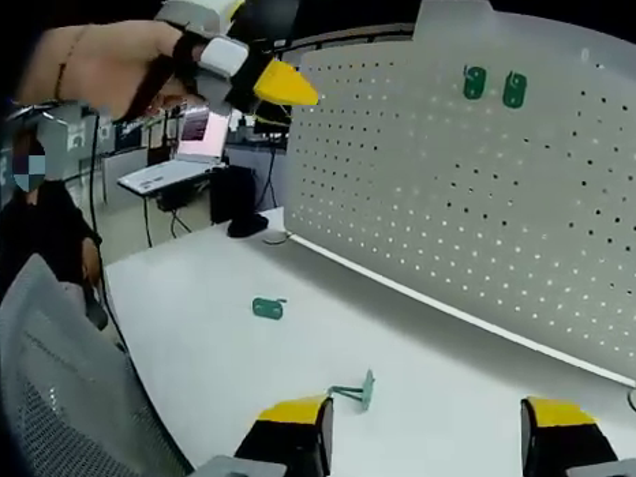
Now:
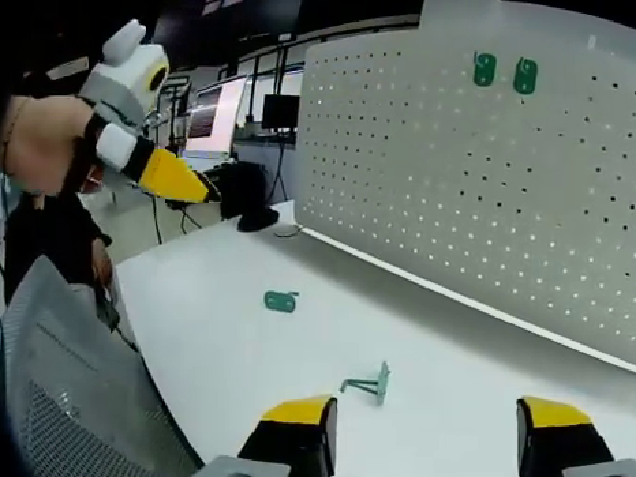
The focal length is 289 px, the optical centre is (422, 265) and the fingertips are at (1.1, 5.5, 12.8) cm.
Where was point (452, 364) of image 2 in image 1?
[437, 373]
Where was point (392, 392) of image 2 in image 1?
[378, 400]
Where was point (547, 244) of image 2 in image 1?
[533, 256]
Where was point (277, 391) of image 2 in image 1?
[264, 395]
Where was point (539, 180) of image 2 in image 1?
[527, 193]
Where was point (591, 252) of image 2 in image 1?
[576, 264]
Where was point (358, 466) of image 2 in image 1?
[351, 468]
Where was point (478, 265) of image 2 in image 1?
[463, 276]
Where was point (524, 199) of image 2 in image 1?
[511, 211]
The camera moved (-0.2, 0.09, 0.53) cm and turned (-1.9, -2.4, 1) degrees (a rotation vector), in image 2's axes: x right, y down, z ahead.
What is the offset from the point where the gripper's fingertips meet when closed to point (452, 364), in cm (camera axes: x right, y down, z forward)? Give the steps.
In image 1: (437, 373)
Lens distortion: small
Without the rotation = (437, 373) rotated by (1.9, 2.4, -1) degrees = (451, 362)
Disparity in y = 362 - 364 = -2 px, too small to triangulate
Depth ~ 30.5 cm
Right of the camera ~ 3.3 cm
Down from the camera ~ 11.0 cm
From the fingertips = (right, down, depth) - fingertips = (3.3, 11.0, 30.5) - (1.1, 5.5, 12.8) = (2.2, 5.5, 17.7) cm
If I closed now, would that point be between the fingertips? no
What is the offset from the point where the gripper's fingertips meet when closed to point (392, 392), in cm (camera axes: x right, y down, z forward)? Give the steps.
In image 1: (378, 400)
Lens distortion: small
Without the rotation = (378, 400) rotated by (1.9, 2.4, -1) degrees = (393, 388)
Disparity in y = 388 - 392 = -4 px, too small to triangulate
Depth ~ 26.0 cm
Right of the camera ~ -2.9 cm
Down from the camera ~ 12.4 cm
From the fingertips = (right, down, depth) - fingertips = (-2.9, 12.4, 26.0) - (1.1, 5.5, 12.8) = (-4.0, 6.9, 13.2) cm
If I closed now, would that point be between the fingertips? no
